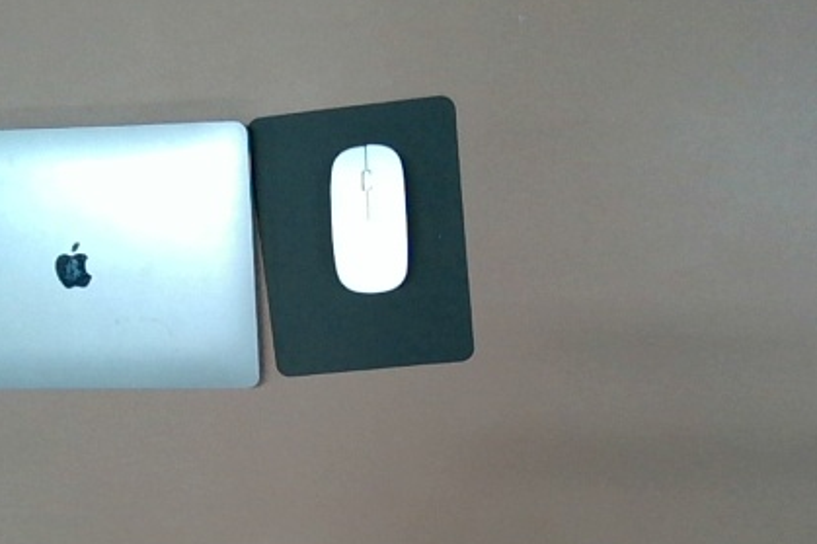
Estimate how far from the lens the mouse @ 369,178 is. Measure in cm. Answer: approximately 58.6 centimetres
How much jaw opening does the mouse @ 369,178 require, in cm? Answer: approximately 5.8 centimetres
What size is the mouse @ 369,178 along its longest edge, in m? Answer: approximately 0.114 metres
